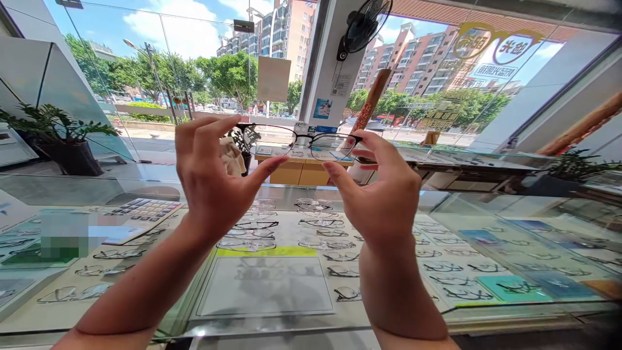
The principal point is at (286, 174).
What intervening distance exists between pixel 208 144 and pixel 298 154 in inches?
71.49

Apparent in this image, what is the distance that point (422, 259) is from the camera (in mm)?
613

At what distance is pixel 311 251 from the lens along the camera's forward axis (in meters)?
0.591

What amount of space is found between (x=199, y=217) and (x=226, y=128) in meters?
0.119

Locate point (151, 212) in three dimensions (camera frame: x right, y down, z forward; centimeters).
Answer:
(-40.1, 15.2, 45.0)

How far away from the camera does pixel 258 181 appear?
16.8cm

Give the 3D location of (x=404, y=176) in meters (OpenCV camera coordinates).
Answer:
(0.107, 0.003, 0.136)

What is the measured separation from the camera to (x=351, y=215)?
0.163 m

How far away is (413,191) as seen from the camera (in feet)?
0.459

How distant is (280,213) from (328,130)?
70.78 inches

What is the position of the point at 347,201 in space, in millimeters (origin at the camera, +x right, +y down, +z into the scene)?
(67, 39, 164)

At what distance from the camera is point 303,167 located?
193.5 cm

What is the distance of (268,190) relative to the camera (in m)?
2.317

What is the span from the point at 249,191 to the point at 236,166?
0.050m

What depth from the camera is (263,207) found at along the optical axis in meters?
0.544

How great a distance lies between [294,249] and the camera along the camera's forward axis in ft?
1.974
